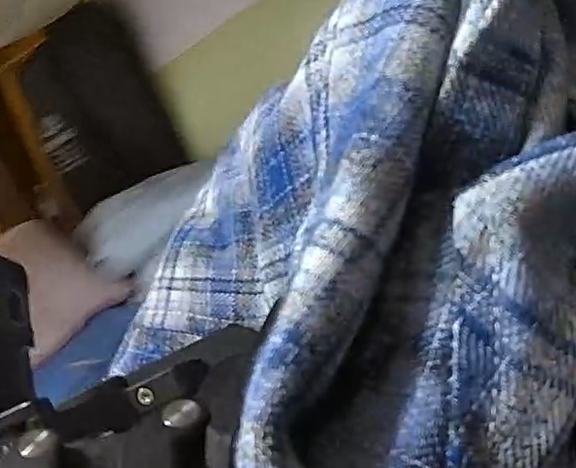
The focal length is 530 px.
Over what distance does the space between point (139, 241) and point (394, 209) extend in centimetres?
111.2

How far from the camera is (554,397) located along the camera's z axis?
7.7 centimetres

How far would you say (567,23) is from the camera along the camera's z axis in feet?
0.28

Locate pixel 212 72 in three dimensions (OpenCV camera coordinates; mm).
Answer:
(-194, -380, 1226)

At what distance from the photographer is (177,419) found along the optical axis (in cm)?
8.9

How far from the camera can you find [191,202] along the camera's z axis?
107.6cm

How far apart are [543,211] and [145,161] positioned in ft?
4.44

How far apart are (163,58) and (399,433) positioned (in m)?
1.32

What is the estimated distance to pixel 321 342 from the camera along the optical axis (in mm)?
83

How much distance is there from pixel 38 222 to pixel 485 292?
1.44m

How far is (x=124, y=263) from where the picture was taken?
119.4 cm

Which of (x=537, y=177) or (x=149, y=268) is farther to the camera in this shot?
(x=149, y=268)

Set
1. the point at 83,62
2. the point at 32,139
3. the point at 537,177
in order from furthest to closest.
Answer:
the point at 32,139 > the point at 83,62 > the point at 537,177

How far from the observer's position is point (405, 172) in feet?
0.28

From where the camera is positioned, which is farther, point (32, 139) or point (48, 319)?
point (32, 139)

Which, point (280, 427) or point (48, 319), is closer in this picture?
point (280, 427)

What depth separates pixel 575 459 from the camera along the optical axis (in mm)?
87

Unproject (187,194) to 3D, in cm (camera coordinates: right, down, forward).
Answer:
(-21.1, -7.7, 108.5)

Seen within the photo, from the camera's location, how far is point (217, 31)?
117.6 centimetres

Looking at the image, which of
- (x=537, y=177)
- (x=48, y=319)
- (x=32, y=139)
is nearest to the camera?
(x=537, y=177)

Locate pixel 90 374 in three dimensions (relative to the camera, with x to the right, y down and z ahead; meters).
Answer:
(-0.462, 0.318, 1.112)

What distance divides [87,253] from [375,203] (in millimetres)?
1296

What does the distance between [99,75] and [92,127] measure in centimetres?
15.0
